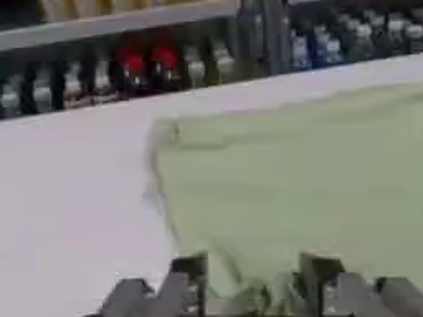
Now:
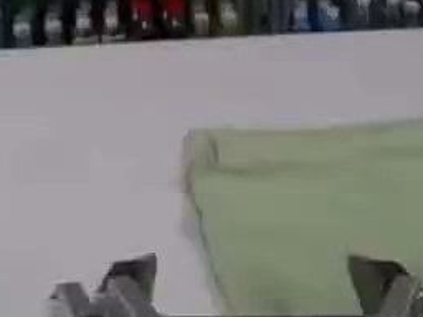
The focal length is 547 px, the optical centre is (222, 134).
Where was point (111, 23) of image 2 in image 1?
[102, 83]
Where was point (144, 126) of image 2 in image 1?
[121, 206]
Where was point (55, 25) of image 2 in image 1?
[44, 91]
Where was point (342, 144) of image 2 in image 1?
[365, 205]
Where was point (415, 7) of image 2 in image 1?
[419, 31]
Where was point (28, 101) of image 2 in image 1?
out of view
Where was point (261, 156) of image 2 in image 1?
[266, 232]
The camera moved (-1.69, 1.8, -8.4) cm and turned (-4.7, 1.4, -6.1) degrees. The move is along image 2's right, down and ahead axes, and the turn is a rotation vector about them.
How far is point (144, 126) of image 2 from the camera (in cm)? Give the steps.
Match in image 1: (121, 206)
Lens distortion: small
Without the rotation = (121, 206) rotated by (4.7, -1.4, 6.1) degrees = (103, 149)
Shift in x = 103 - 144 = -41 px
Pixels from centre = 103 - 222 = -119 px
Depth = (focal length × move right - pixels from centre × move ahead) / shift = (547 × (-1.69) - (-119) × (-8.4)) / (-41) = (-924.43 - 999.6) / (-41) = -1924.03 / (-41) = 46.9 cm
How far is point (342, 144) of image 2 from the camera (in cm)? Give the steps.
Match in image 1: (365, 205)
Lens distortion: small
Without the rotation = (365, 205) rotated by (4.7, -1.4, 6.1) degrees = (344, 173)
Shift in y = 173 - 144 = 29 px
Pixels from centre = 173 - 134 = 39 px
Depth = (focal length × move down - pixels from centre × move ahead) / shift = (547 × 1.8 - 39 × (-8.4)) / 29 = (984.6 - (-327.6)) / 29 = 1312.2 / 29 = 45.2 cm
